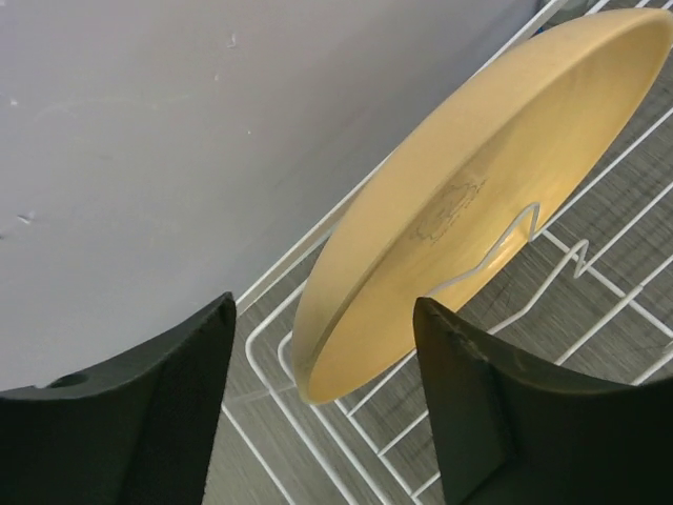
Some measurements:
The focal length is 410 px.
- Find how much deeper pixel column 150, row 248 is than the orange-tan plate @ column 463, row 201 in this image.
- 51 mm.
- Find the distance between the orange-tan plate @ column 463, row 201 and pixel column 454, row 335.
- 103 mm.
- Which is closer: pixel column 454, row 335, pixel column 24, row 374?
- Pixel column 454, row 335.
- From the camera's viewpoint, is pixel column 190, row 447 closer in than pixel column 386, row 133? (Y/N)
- Y.
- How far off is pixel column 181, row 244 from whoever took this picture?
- 257 mm.
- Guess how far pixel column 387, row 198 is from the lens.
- 104 mm.
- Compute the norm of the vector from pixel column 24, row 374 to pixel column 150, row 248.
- 116 mm.
